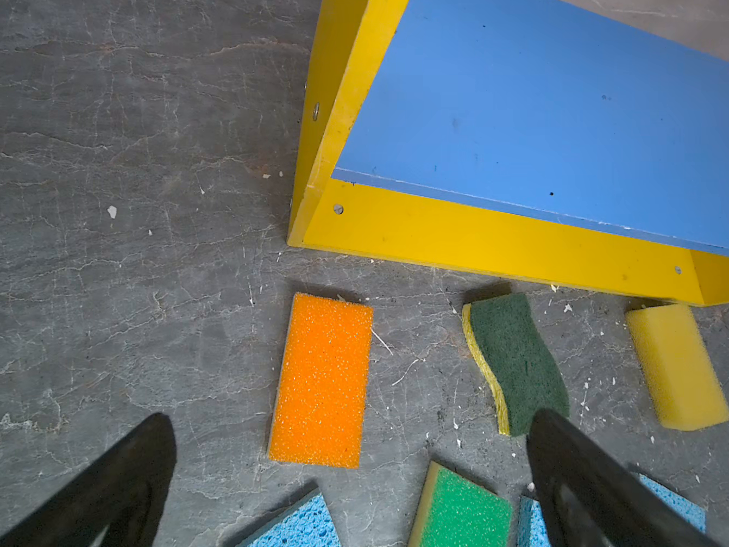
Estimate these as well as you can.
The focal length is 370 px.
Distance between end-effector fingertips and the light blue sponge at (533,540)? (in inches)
12.1 inches in a straight line.
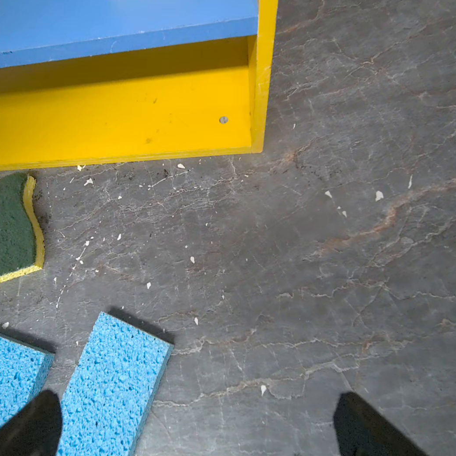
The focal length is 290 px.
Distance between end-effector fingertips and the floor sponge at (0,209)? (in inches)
13.0 inches in a straight line.
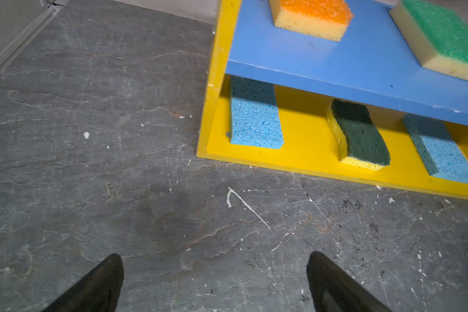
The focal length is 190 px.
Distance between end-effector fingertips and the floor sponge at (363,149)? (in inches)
11.6 inches in a straight line.
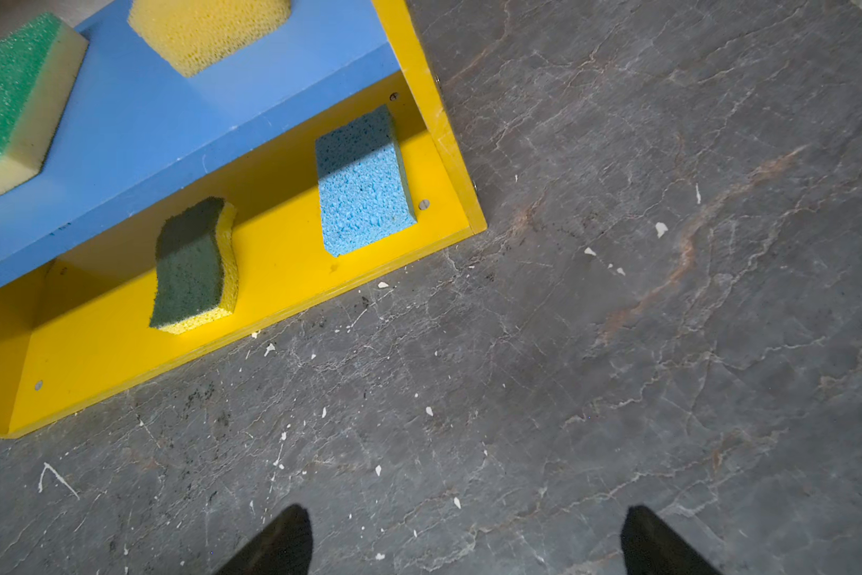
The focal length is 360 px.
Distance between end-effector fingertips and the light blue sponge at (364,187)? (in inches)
10.5 inches in a straight line.
